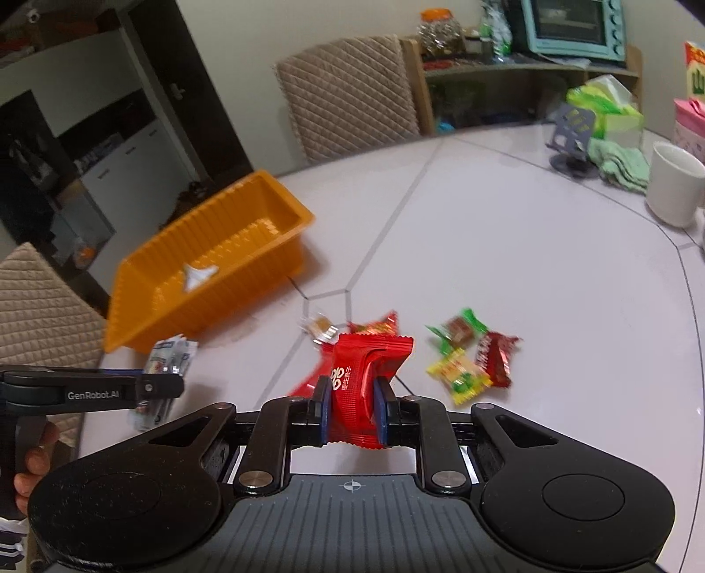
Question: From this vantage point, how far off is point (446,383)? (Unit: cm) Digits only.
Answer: 24.2

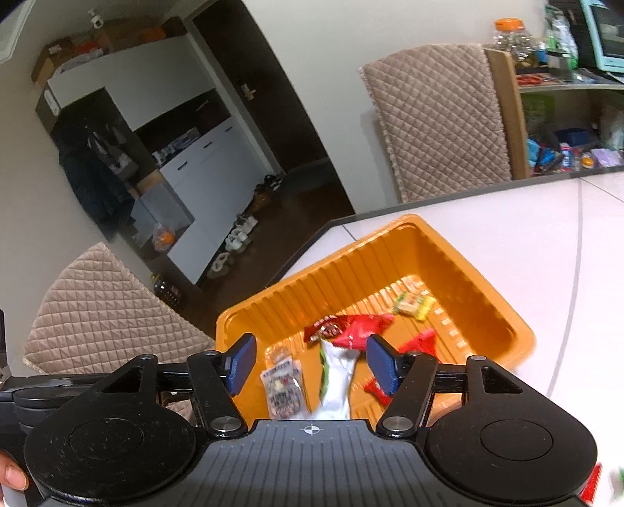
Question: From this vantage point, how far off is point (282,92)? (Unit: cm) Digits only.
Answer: 246.9

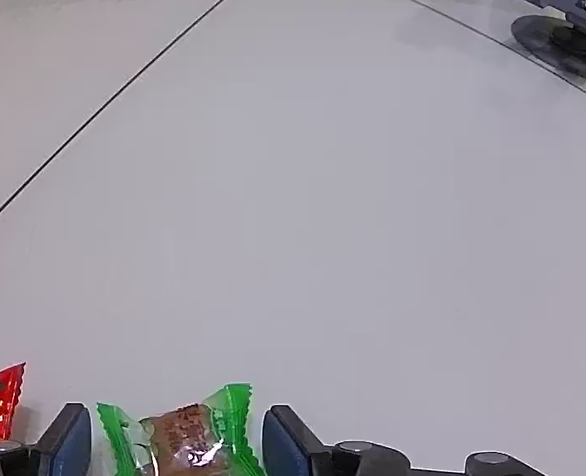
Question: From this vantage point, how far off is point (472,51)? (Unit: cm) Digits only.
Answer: 36.1

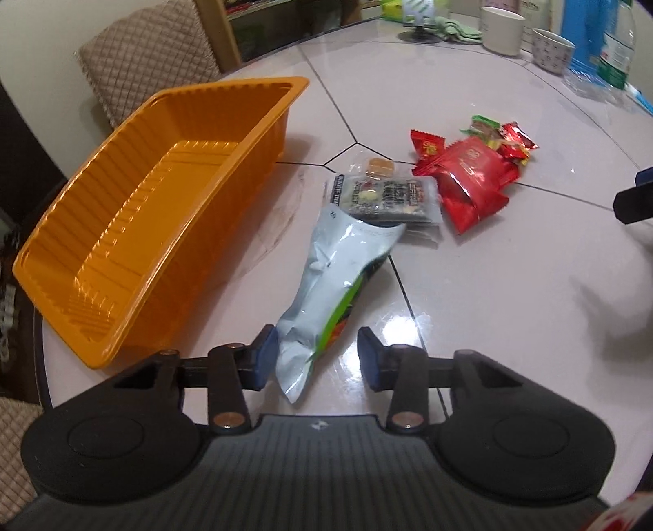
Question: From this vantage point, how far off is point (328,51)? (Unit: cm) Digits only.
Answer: 44.9

